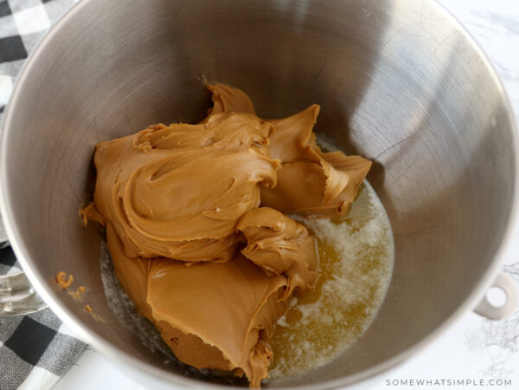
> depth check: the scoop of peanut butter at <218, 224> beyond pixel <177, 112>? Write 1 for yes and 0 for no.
0
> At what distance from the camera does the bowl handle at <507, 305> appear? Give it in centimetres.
About 31.0 centimetres
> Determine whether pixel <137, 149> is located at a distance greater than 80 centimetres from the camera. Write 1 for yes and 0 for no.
0
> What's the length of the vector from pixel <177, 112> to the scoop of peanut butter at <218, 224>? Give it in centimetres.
About 8.4 centimetres
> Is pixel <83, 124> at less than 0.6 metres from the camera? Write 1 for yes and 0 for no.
1
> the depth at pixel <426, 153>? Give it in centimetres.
About 38.2 centimetres
